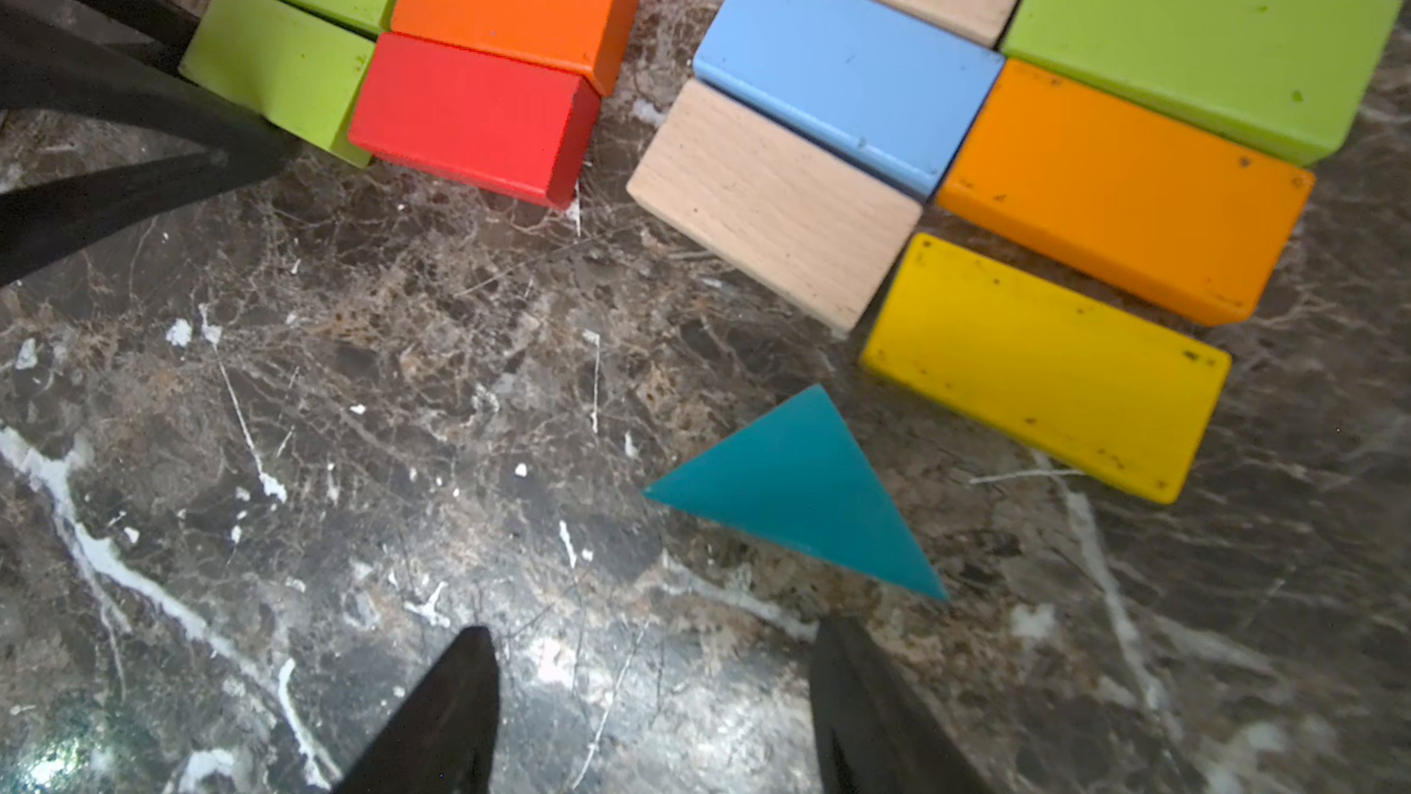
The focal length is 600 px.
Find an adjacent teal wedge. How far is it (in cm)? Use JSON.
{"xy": [788, 484], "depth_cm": 11.0}
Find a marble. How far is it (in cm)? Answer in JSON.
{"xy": [307, 433], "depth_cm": 17.0}
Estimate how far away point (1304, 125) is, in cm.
11.1
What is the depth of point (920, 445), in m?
0.133
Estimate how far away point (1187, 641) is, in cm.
11.9
